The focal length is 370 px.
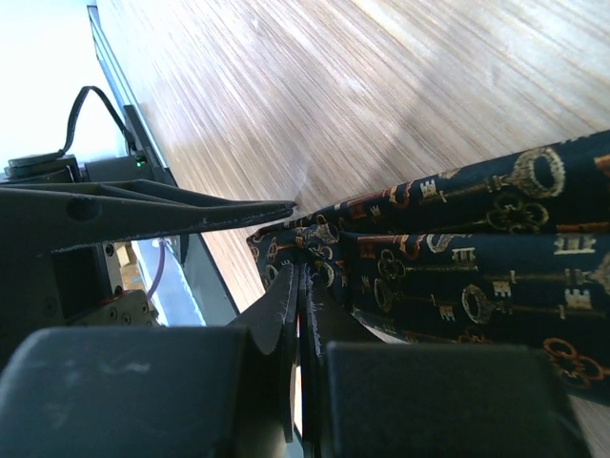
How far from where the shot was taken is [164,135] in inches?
13.73

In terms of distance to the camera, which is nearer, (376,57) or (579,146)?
(579,146)

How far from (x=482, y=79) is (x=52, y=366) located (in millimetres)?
88

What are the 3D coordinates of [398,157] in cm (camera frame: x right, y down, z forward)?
(2.6, -2.0, 10.6)

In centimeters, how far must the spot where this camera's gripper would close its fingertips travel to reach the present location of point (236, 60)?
10.6

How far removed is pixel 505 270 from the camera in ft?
0.249

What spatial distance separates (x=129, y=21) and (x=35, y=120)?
15.39 inches

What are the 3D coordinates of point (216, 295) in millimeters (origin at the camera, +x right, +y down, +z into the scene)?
(-80, 59, 331)

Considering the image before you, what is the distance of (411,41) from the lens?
0.092 metres

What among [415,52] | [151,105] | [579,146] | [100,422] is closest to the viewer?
[100,422]

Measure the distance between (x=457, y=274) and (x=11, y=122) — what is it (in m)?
0.746

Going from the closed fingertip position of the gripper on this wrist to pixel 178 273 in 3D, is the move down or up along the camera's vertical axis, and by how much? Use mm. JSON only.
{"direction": "down", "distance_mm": 36}

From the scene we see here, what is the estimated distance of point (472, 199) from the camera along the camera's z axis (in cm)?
8.3

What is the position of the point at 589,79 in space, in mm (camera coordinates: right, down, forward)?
(49, -26, 63)

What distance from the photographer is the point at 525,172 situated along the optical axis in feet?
0.234

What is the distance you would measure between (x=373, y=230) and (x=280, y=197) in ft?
0.228

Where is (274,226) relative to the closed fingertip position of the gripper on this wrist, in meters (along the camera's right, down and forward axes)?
(-0.012, -0.019, 0.016)

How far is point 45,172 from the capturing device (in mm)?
339

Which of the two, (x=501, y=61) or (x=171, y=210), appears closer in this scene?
(x=501, y=61)

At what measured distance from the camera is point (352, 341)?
7.7cm

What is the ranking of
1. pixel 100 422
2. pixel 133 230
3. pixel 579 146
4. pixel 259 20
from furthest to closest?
pixel 259 20 > pixel 133 230 > pixel 579 146 > pixel 100 422

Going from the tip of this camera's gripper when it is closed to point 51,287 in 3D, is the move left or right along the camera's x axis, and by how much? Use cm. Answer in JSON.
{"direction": "left", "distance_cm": 8.8}

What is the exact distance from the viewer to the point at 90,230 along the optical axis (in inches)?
4.61

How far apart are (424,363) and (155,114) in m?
0.378

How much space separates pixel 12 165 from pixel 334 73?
34.1 cm

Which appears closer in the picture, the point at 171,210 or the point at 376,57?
the point at 376,57

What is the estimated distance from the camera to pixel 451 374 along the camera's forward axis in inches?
1.24
